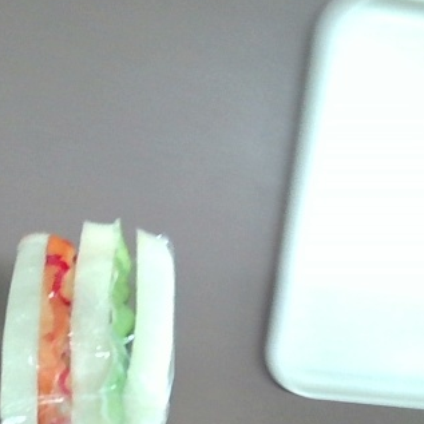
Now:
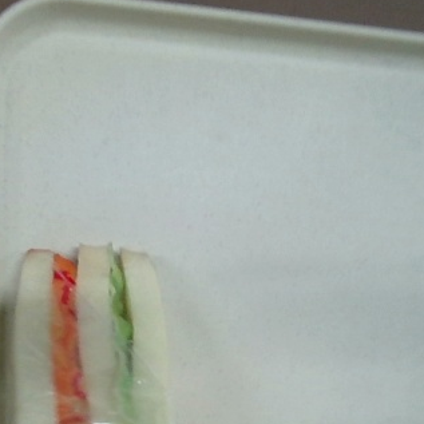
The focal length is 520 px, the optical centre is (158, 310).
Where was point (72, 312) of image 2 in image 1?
moved
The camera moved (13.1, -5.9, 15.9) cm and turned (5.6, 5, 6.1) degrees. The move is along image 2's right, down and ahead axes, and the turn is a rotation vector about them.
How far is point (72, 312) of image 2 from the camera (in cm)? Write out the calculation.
Same point in image 1: it moved, so can't triangulate
Estimated depth ≈ 16.5 cm
